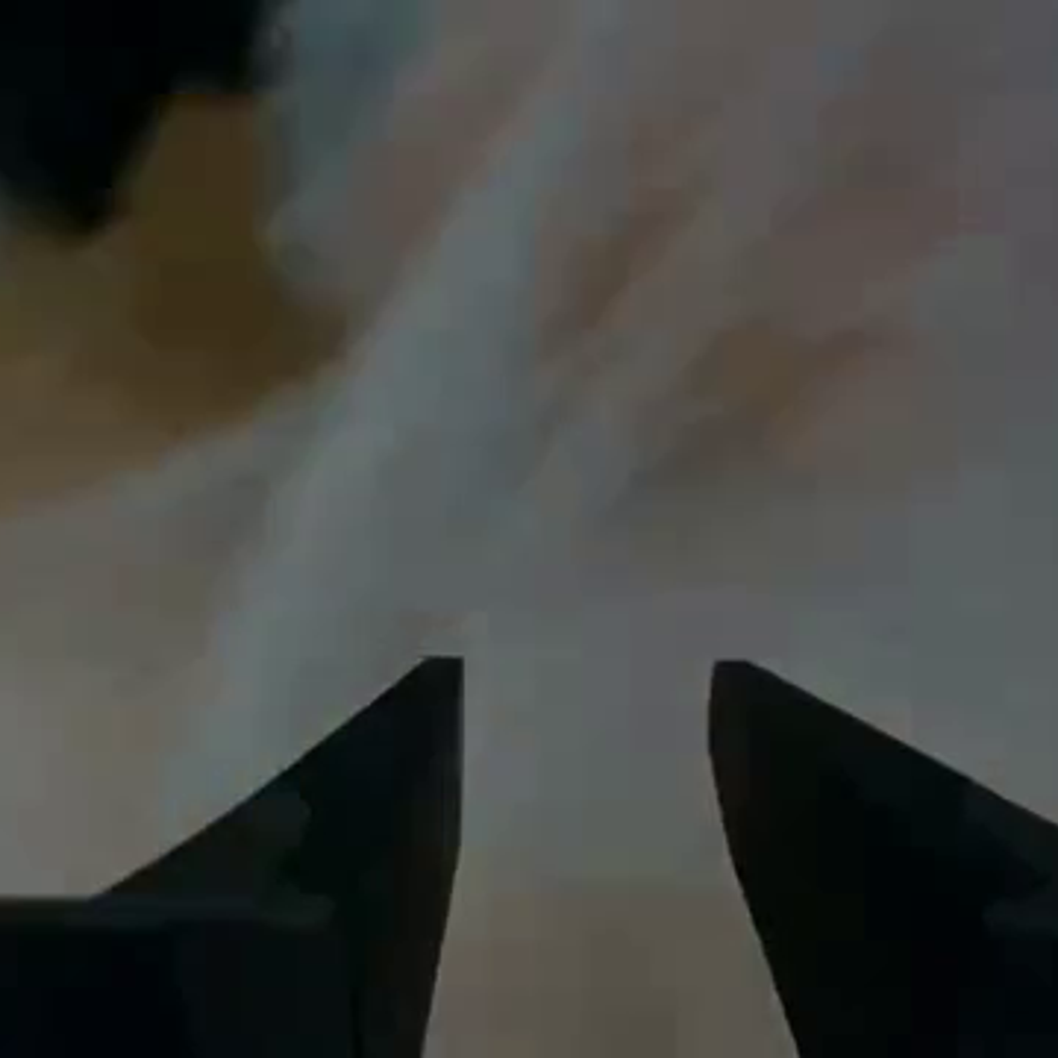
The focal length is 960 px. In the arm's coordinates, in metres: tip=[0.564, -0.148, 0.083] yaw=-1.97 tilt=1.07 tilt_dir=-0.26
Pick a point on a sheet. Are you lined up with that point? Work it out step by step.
Sheet: pixel (577, 630)
Going straight down, the gripper lands at: (652, 902)
Error right in the image ≈ -0.009 m
Error up in the image ≈ 0.053 m
Image right, in the arm's axes = (cos(yaw), sin(yaw)) = (cos(-1.97), sin(-1.97)) = (-0.389, -0.921)
Image up, in the arm's axes = (-sin(yaw), cos(yaw)) = (0.921, -0.389)
Move = error right × image right + error up × image up = -0.009 × (-0.389, -0.921) + 0.053 × (0.921, -0.389) = (0.052, -0.012) m
Target = tip + move = (0.564, -0.148) + (0.052, -0.012) = (0.616, -0.160) m
Distance to move = √(0.052² + (-0.012)²) = 0.053 m
Lined up (within 0.02 m)? 0.053 ≥ 0.02, so no
